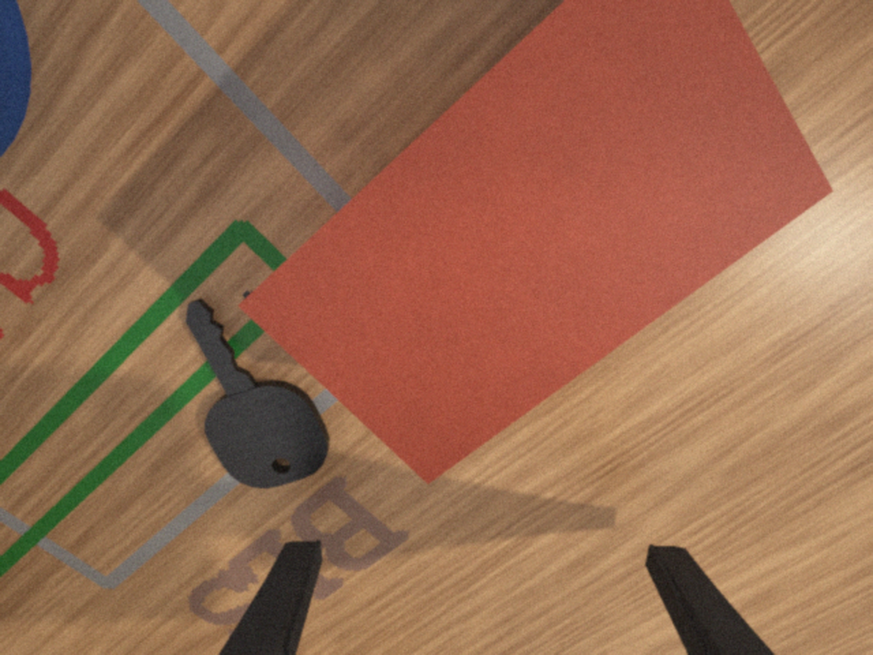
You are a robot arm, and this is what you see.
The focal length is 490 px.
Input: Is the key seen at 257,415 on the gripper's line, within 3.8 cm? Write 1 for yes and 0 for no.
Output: 0
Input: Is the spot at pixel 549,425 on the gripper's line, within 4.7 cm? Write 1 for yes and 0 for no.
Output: 1
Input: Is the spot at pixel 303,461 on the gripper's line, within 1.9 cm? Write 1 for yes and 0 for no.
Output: 0
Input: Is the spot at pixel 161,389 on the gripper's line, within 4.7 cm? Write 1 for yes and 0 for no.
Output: 0
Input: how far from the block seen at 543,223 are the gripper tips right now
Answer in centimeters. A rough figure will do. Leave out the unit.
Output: 8
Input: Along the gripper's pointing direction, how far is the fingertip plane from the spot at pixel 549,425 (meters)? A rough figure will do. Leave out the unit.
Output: 0.01
